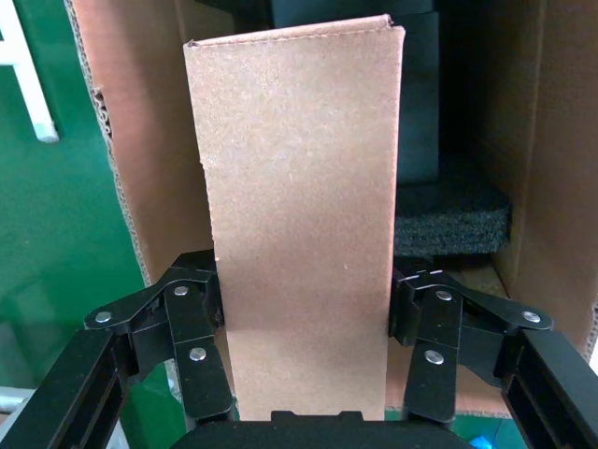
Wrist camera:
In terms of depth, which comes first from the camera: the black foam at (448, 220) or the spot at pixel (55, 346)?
black foam at (448, 220)

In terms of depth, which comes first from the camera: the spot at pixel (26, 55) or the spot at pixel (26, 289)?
spot at pixel (26, 55)

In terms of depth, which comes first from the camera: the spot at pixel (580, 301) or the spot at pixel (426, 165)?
spot at pixel (580, 301)

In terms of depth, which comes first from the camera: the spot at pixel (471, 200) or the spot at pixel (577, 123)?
spot at pixel (577, 123)

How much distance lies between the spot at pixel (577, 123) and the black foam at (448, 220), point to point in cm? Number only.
14

